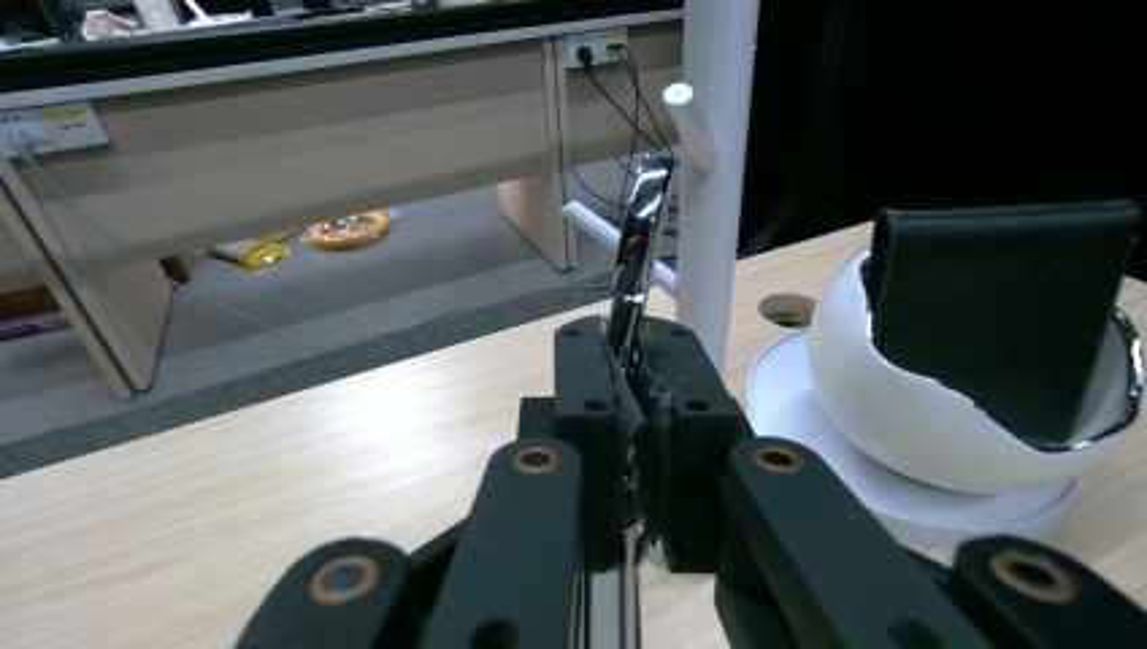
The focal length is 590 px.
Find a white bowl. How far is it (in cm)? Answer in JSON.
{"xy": [910, 420], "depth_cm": 24.5}
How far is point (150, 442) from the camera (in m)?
0.351
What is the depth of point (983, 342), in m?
0.257
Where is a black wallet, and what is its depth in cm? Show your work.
Position in the image: (994, 279)
Endpoints: (868, 255), (1105, 331)
Apparent size = sqrt((1105 - 868)^2 + (331 - 255)^2) = 249 px
Real size ≈ 10.3 cm
Distance = focal length * real size / apparent size = 590 * 10.3 / 249 = 24.4 cm
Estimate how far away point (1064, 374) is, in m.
0.258
